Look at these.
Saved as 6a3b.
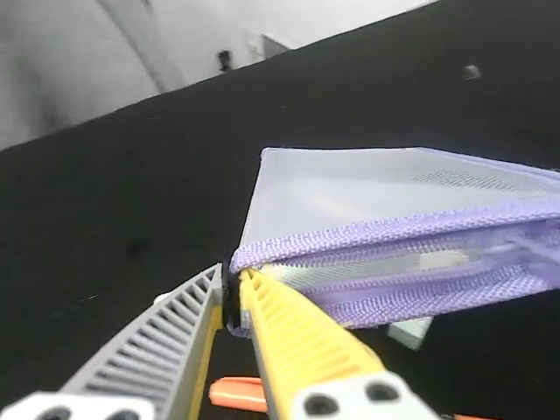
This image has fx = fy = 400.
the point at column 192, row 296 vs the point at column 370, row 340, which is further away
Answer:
the point at column 370, row 340
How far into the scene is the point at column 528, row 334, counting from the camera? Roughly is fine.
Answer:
218 mm
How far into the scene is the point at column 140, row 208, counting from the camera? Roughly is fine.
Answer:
336 mm
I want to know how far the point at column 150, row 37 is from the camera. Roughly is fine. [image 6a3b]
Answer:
588 mm
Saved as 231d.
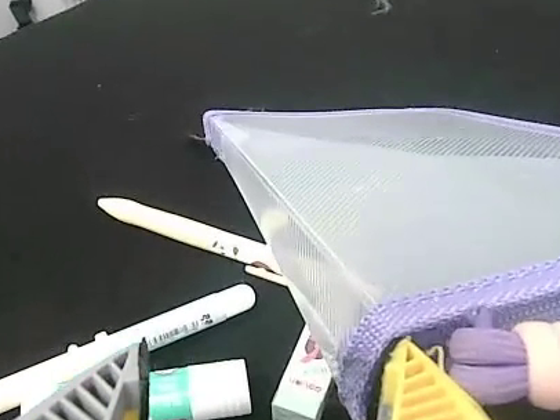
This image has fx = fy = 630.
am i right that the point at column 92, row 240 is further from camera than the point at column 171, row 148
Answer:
no
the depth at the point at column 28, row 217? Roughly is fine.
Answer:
330 mm
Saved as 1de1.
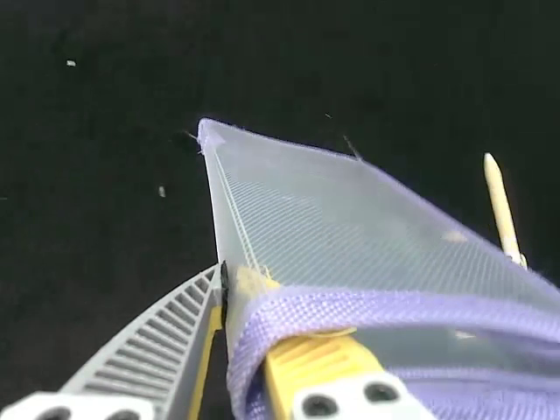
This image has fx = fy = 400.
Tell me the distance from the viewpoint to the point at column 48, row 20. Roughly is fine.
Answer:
301 mm
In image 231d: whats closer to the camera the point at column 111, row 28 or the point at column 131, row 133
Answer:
the point at column 131, row 133
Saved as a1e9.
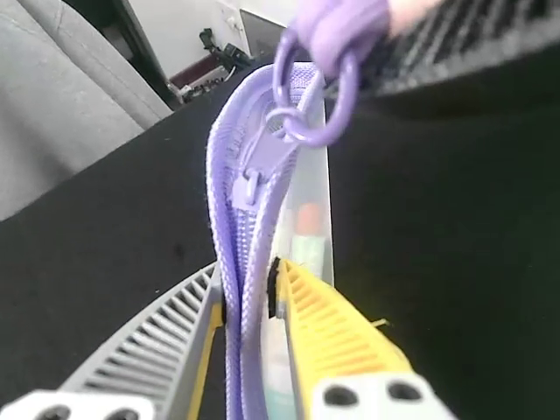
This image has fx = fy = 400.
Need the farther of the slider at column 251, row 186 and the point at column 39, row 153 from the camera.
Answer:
the point at column 39, row 153
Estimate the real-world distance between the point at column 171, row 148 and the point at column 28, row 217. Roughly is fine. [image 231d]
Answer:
91 mm
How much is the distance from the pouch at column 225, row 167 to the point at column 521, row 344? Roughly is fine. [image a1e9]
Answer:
238 mm
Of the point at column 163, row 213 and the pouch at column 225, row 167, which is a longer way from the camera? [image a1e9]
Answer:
the point at column 163, row 213
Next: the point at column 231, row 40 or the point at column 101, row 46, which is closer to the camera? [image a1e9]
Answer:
the point at column 101, row 46
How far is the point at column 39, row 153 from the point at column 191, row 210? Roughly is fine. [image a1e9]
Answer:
298 mm
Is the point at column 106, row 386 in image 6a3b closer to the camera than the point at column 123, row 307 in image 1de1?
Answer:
yes
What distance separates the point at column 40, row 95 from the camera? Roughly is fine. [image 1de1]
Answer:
297 mm
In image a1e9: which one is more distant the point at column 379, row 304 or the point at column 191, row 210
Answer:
the point at column 191, row 210
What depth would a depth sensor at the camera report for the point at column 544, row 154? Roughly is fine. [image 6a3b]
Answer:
324 mm
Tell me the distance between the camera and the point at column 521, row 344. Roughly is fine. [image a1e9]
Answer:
254 mm
